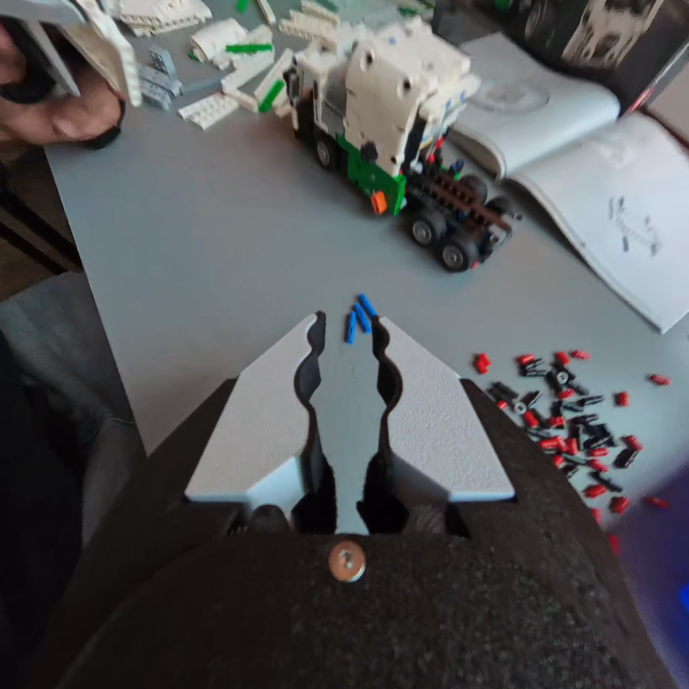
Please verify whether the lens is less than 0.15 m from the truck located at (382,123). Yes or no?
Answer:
No
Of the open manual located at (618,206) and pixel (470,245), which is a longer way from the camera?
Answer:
The open manual located at (618,206) sits farther back.
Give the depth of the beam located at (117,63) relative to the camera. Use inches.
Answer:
Close to 6.5 in.
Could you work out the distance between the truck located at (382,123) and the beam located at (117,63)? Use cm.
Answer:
roughly 14.9 cm
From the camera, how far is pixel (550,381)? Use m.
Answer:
That's 0.217 m.
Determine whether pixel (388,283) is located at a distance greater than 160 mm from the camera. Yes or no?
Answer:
Yes
